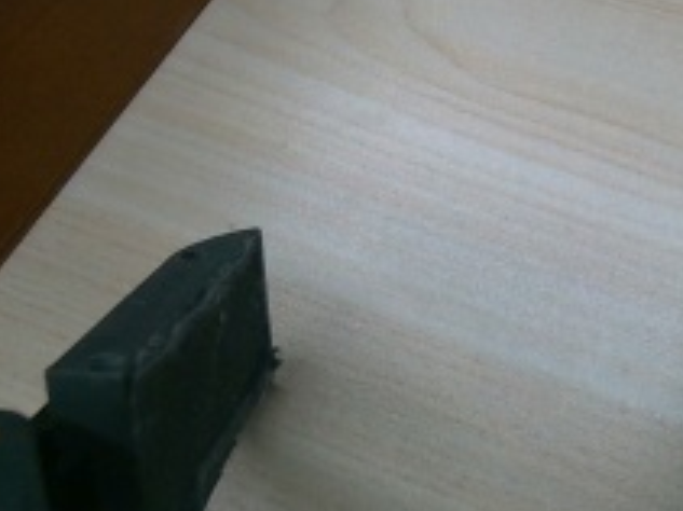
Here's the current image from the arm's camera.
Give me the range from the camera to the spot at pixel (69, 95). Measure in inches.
4.9
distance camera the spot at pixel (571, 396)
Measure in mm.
98
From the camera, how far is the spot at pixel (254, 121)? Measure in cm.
13.1
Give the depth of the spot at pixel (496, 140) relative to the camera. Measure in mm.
121
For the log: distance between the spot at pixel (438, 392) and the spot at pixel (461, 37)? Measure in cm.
7.0
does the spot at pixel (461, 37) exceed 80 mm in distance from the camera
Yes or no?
yes
